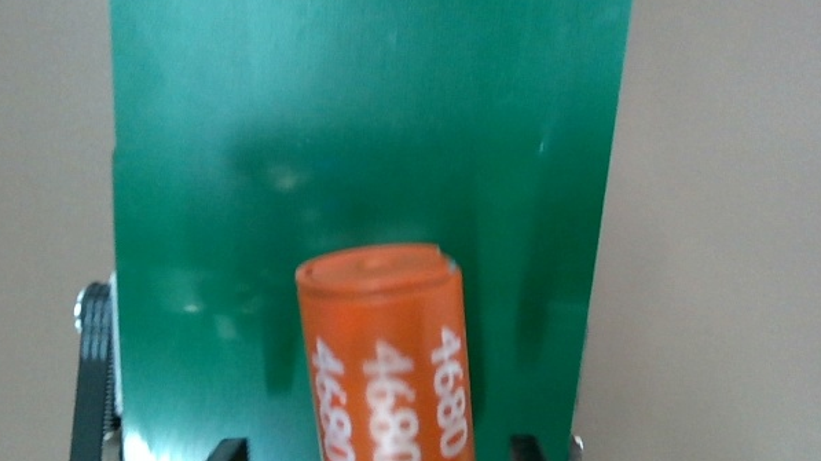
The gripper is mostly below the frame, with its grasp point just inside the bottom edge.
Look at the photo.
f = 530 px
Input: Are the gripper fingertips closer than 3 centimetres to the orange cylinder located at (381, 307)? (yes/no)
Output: no
